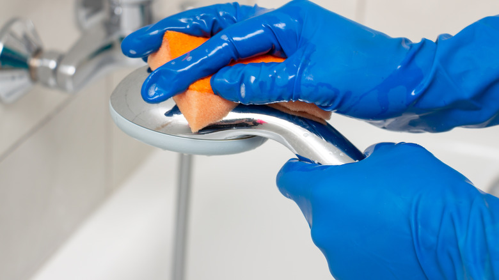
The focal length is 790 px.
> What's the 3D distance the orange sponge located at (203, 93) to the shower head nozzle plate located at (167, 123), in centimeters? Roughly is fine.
My estimate is 3 cm.
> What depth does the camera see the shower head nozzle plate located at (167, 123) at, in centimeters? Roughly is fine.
51 cm from the camera.
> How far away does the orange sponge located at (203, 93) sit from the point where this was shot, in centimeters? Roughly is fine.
I'd estimate 50 cm.
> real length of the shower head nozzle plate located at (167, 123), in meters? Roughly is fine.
I'd say 0.10 m.
